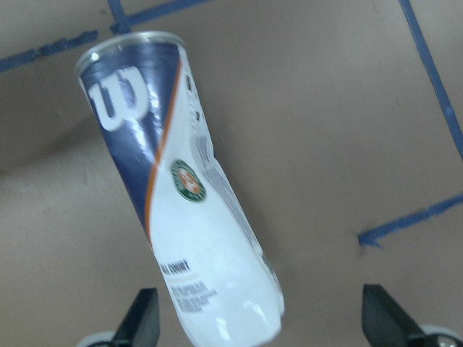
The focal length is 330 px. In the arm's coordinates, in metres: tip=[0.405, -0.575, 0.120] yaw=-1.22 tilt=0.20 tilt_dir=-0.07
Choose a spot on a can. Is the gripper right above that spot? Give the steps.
Can: at (135, 77)
Spot straight below the gripper: (246, 275)
Offset right in the image ≈ -0.065 m
Offset up in the image ≈ 0.117 m
Image right, in the arm's axes = (cos(yaw), sin(yaw)) = (cos(-1.22), sin(-1.22)) = (0.344, -0.939)
Image up, in the arm's axes = (-sin(yaw), cos(yaw)) = (0.939, 0.344)
Move = offset right · image right + offset up · image up = -0.065 · (0.344, -0.939) + 0.117 · (0.939, 0.344) = (0.088, 0.101) m
New position = tip + move = (0.405, -0.575) + (0.088, 0.101) = (0.493, -0.474) m
Length of the move = √(0.088² + 0.101²) = 0.134 m
Lined up (within 0.02 m)? 0.134 ≥ 0.02, so no
